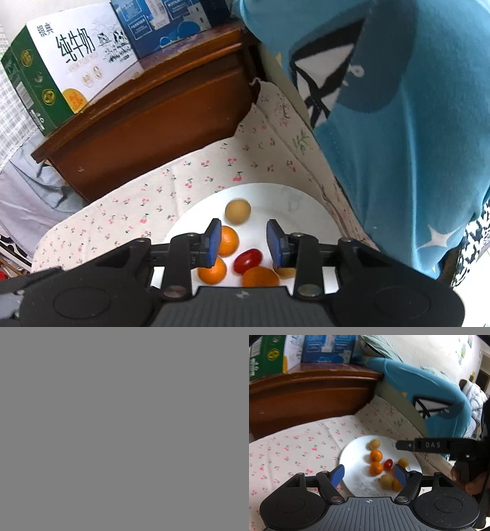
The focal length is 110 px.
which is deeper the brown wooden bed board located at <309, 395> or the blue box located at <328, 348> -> blue box
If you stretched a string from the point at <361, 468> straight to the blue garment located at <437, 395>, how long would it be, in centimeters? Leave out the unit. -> 24.3
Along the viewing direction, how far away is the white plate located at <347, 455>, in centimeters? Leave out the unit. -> 25.4
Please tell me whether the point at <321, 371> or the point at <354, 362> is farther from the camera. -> point at <354, 362>
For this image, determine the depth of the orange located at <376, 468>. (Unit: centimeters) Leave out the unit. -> 23.0
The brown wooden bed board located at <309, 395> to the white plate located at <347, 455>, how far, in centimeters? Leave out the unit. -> 20.2
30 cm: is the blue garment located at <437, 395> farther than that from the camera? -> No
